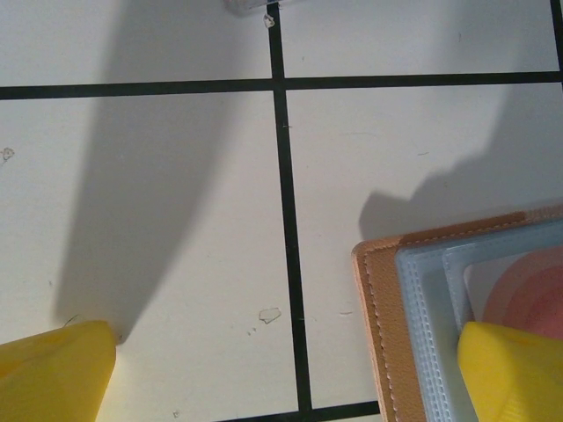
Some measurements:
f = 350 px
Question: How far is the surface at (171,279) from me, looking through this camera?
a. 17.1 cm b. 10.0 cm c. 29.4 cm d. 5.8 cm
Answer: b

Question: Give me the depth of the surface at (137,298).
a. 9.9 cm b. 2.5 cm c. 1.3 cm d. 5.0 cm
Answer: a

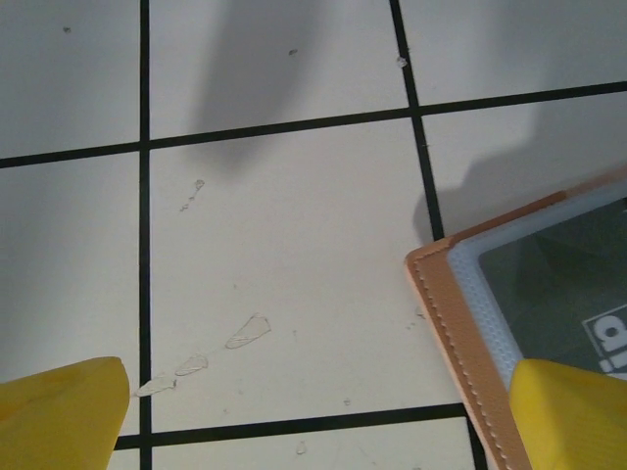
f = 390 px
Question: How far is the surface at (331,105) from me, looking through this camera?
a. 43.9 cm b. 24.9 cm c. 14.1 cm
Answer: c

Question: Give me the depth of the surface at (450,56).
a. 27.5 cm b. 14.3 cm
Answer: b

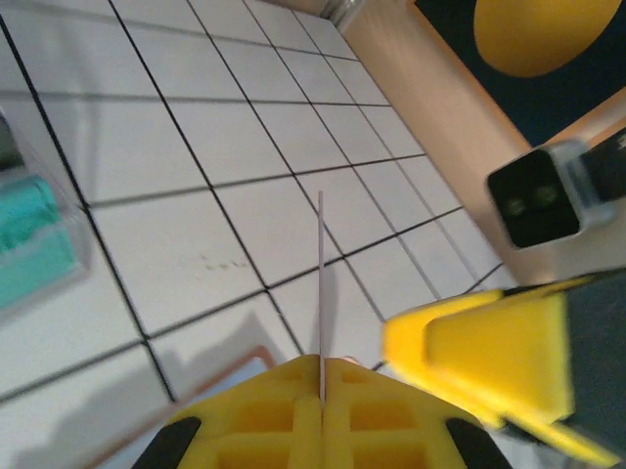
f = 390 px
Question: How far is the surface at (603,15) from me, looking through this camera?
a. 32.8 cm b. 48.0 cm c. 22.3 cm
Answer: b

Question: Give me the depth of the surface at (520,349).
a. 10.6 cm b. 21.7 cm
Answer: a

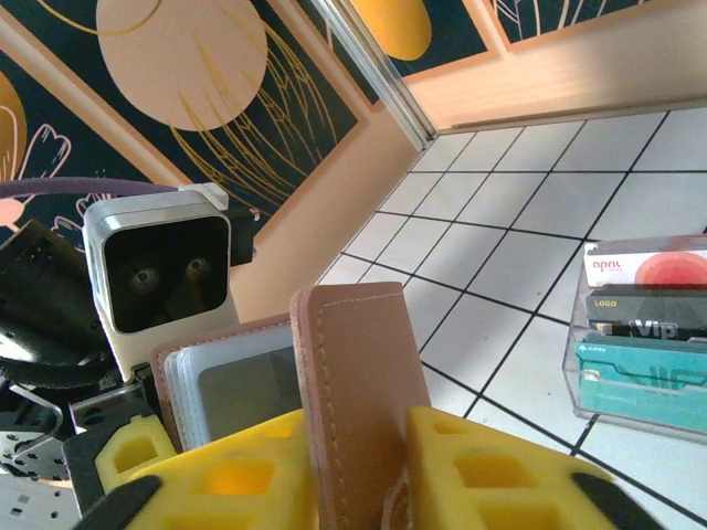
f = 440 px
Question: How far is the surface at (597,454) from me, looking through this camera?
a. 10.5 cm b. 18.4 cm c. 56.5 cm d. 32.3 cm
Answer: d

Question: Give me the depth of the surface at (399,231).
a. 41.9 cm b. 70.0 cm
Answer: b

